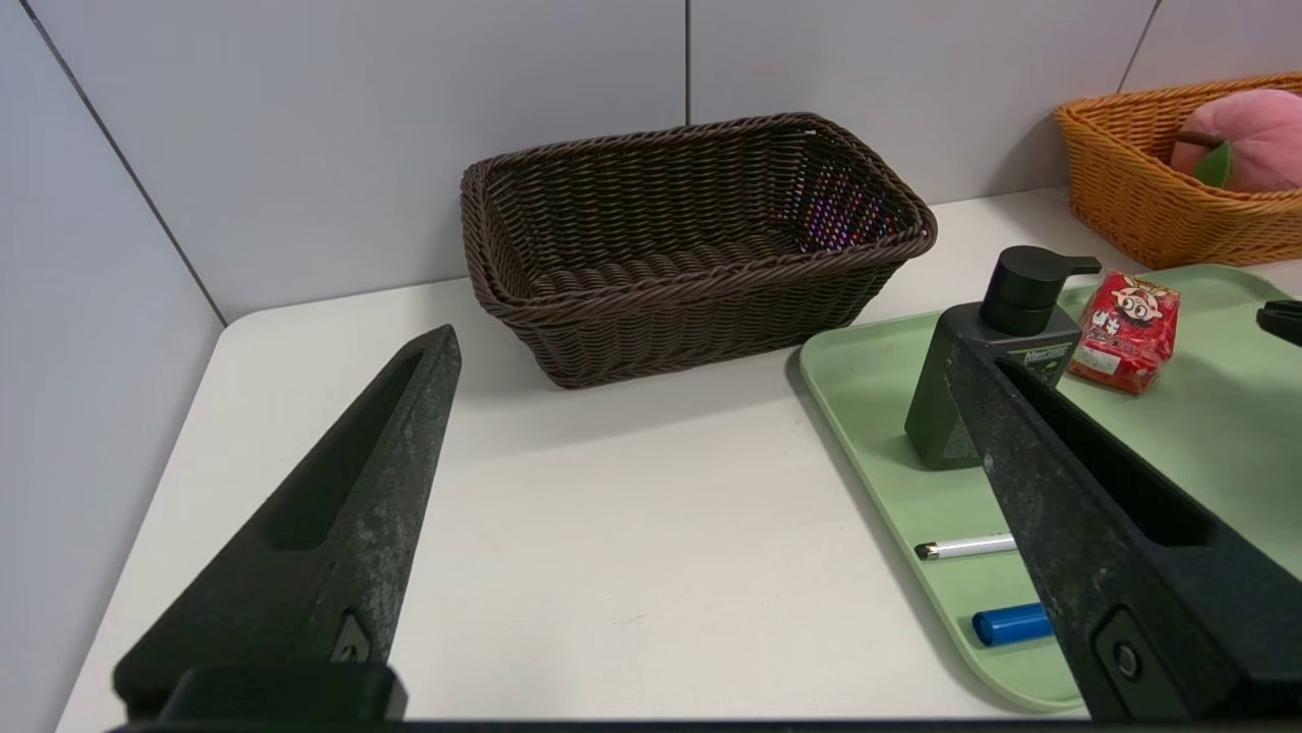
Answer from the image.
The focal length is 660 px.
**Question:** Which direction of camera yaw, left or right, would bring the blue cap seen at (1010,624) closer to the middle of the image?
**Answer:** right

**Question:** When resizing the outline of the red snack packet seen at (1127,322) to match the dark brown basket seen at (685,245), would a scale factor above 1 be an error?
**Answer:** no

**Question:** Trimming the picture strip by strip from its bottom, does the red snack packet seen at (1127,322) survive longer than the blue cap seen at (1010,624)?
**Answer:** yes

